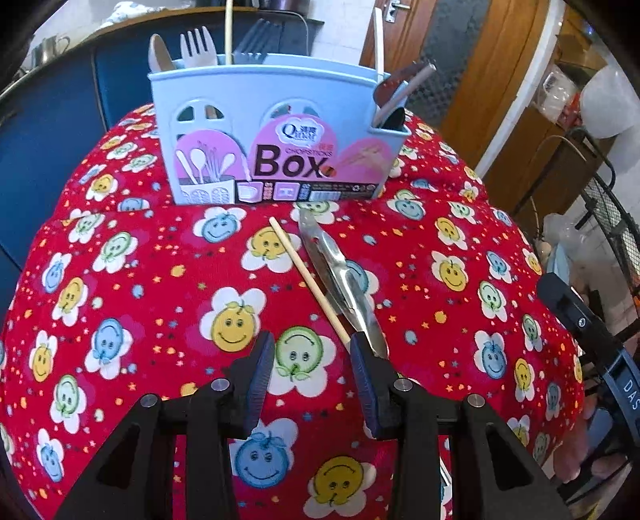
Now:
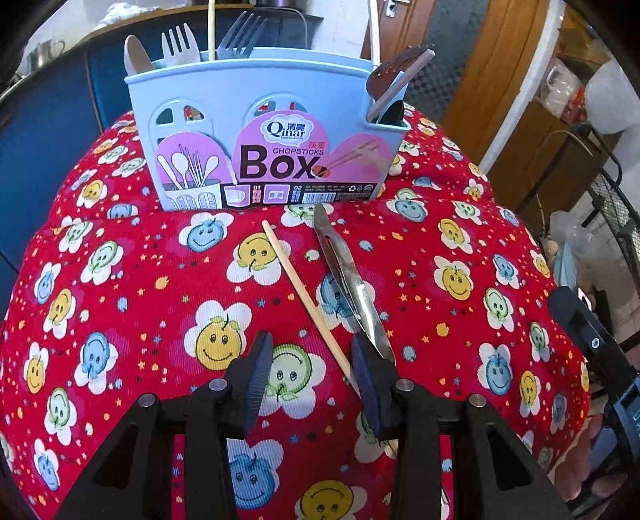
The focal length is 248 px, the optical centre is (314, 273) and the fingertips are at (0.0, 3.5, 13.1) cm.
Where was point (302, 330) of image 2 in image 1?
[313, 314]
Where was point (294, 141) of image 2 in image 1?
[305, 143]
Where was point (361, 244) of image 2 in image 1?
[365, 238]
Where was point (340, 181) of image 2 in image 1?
[345, 180]
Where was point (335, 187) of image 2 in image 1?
[340, 186]
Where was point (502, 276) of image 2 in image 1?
[495, 271]
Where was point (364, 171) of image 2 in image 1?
[368, 172]
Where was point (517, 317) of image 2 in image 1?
[509, 308]
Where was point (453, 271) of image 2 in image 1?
[449, 265]
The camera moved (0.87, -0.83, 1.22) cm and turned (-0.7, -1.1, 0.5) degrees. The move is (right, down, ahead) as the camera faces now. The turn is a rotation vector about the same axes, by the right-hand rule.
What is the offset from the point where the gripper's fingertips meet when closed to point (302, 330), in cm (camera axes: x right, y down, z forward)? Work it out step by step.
Match in image 1: (313, 314)
Lens distortion: too large to triangulate
Depth ~ 12.9 cm
Right of the camera = (x - centre x) * depth / focal length = (302 - 314) * 12.9 / 248 = -0.6 cm
Down from the camera = (y - centre y) * depth / focal length = (330 - 273) * 12.9 / 248 = 3.0 cm
From the fingertips = (right, down, depth) - fingertips = (-0.6, 3.0, 12.9) - (0.0, 3.5, 13.1) = (-0.6, -0.5, -0.2) cm
If I closed now, would that point be between the fingertips? yes
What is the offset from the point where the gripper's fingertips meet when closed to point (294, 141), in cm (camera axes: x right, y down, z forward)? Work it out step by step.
Match in image 1: (305, 143)
Lens distortion: too large to triangulate
Depth ~ 13.7 cm
Right of the camera ~ -1.2 cm
Down from the camera ~ -8.2 cm
From the fingertips = (right, down, depth) - fingertips = (-1.2, -8.2, 13.7) - (0.0, 3.5, 13.1) = (-1.2, -11.7, 0.6) cm
If I closed now, would that point be between the fingertips? no
